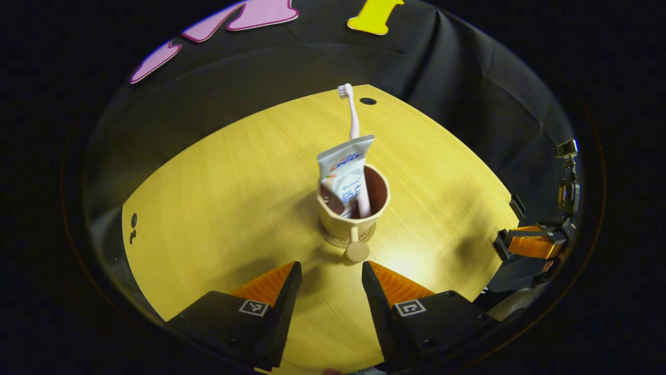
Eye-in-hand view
Query: Estimate how far the handle seen at (357,251) lies from the surface at (333,129) in the physical scene. I need it in cm.
Result: 33 cm
Query: Seen from the camera, which is farther off, the surface at (272,296) or the handle seen at (357,251)?
Result: the handle seen at (357,251)
Query: What margin of depth does the surface at (410,276) have over the cup seen at (351,223), in cm?
Result: 6 cm
Query: Need to know the nearer one: the surface at (465,251) or the surface at (333,129).
Result: the surface at (465,251)
Query: what is distance between the surface at (410,276) and the cup seen at (351,223)
I need it in cm.
Result: 17 cm
Query: Estimate how far from the lens the surface at (199,151) is. I need it in cm.
Result: 34 cm
Query: How far from the camera would you say the surface at (283,142) is, in cm?
Result: 35 cm
Query: I need the actual distance from the surface at (199,151) to the surface at (322,142), not the on-screen one. I need it in cm.
Result: 34 cm
